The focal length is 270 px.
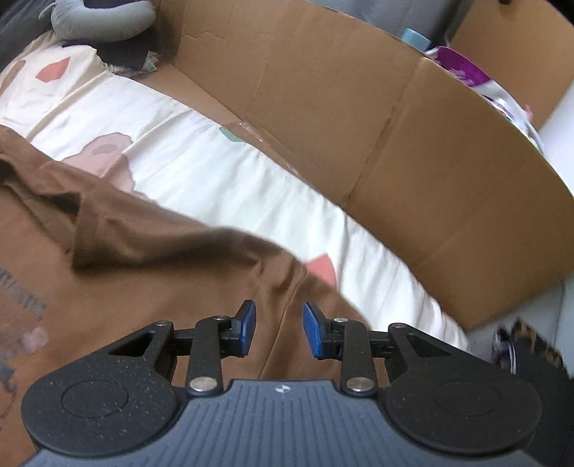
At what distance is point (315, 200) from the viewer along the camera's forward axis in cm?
30.6

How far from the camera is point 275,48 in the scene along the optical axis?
29.3 centimetres

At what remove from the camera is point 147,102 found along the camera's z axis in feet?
1.057

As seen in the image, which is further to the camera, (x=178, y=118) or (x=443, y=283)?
(x=178, y=118)

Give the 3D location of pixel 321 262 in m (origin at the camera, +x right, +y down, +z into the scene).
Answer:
(0.033, 0.016, 0.256)

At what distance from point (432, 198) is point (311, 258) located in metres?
0.136

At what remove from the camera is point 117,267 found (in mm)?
189

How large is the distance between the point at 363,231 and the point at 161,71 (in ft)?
1.747

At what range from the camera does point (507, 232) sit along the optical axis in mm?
180

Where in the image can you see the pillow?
(100, 18)

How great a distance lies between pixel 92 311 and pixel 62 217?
0.300 ft

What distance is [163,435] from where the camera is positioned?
0.121 ft

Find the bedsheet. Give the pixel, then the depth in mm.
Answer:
[215, 172], 287 mm

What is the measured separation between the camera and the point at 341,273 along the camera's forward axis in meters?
0.254

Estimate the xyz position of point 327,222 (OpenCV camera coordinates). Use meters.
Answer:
(0.044, -0.025, 0.289)

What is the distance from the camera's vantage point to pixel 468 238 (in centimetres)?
21.9

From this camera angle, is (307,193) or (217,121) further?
(217,121)

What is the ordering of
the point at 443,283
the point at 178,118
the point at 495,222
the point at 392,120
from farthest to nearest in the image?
the point at 178,118 > the point at 443,283 > the point at 392,120 > the point at 495,222

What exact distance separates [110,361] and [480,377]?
0.099 meters
